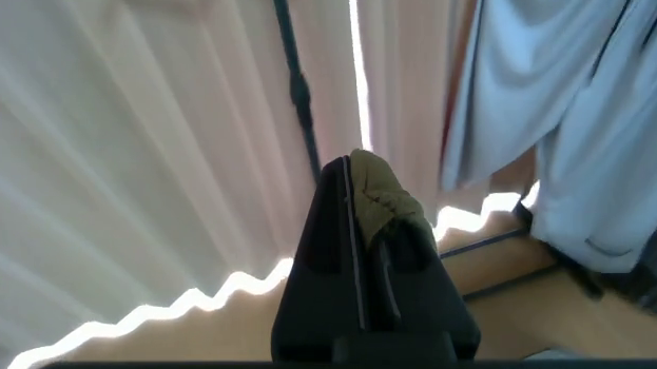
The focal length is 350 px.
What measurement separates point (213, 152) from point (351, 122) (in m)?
0.32

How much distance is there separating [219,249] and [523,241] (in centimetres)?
102.1

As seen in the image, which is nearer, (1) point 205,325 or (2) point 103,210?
(2) point 103,210

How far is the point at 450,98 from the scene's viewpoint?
0.81 metres

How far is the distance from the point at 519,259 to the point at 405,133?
26.05 inches

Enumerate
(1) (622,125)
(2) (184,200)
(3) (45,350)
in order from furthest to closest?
(3) (45,350), (2) (184,200), (1) (622,125)

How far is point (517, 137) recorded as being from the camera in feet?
2.51

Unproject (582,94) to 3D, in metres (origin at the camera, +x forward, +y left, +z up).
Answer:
(0.619, -0.460, 0.164)

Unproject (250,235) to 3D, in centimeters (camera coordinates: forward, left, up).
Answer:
(101.9, 23.1, -15.1)

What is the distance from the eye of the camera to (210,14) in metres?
0.56

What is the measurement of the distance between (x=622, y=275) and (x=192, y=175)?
3.930 feet

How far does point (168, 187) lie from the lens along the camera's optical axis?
807 millimetres

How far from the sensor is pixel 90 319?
1.12 m

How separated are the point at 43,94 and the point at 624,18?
3.140ft

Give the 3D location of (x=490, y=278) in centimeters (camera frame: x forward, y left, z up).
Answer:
(113.3, -53.5, -31.2)

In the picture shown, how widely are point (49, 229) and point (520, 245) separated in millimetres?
1390

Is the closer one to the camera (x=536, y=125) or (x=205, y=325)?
(x=536, y=125)

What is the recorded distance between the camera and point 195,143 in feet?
2.43

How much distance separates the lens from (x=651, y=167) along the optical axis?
63.0cm

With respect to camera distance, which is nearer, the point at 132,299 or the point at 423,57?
the point at 423,57

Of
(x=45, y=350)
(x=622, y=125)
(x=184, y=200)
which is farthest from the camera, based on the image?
(x=45, y=350)

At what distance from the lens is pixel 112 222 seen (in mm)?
835

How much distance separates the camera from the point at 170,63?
61.3cm
